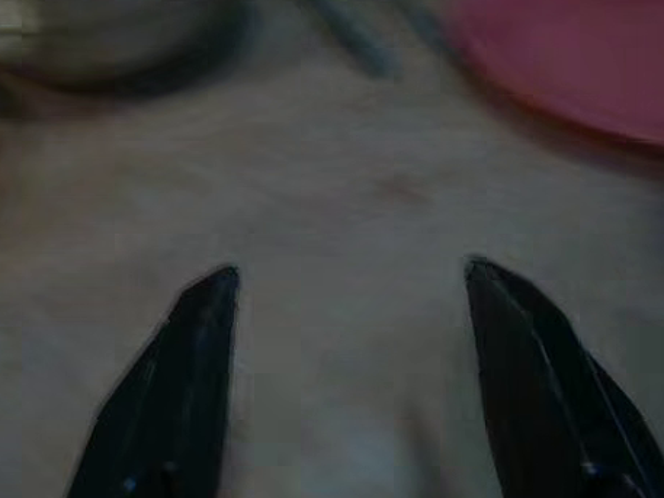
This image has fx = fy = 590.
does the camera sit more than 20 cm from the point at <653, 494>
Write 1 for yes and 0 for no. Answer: 0
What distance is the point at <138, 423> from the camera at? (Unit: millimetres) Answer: 71
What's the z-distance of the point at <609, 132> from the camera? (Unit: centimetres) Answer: 23.3
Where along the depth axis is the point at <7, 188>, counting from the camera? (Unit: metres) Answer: 0.240
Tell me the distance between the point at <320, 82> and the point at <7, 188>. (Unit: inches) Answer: 5.7
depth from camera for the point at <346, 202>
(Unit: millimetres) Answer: 225
